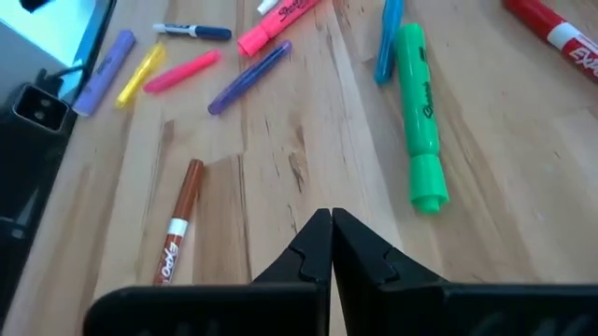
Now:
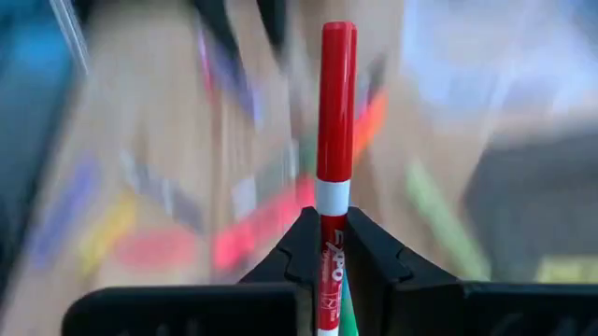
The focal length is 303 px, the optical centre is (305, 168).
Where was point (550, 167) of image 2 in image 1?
out of view
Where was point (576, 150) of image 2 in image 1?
out of view
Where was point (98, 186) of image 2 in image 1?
[134, 46]
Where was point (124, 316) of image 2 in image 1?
on the gripper
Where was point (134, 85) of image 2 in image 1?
out of view
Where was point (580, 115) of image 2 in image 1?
out of view
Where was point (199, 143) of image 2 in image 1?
out of view
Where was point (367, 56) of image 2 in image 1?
out of view
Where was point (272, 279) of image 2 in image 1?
on the gripper
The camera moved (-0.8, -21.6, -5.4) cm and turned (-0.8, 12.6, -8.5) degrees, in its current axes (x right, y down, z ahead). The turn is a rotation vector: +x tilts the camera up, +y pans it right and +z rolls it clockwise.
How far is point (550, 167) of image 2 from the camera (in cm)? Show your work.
In image 1: out of view, so can't triangulate
Depth by eye ≈ 31.6 cm
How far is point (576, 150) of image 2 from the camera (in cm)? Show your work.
In image 1: out of view, so can't triangulate
Depth by eye ≈ 32.1 cm
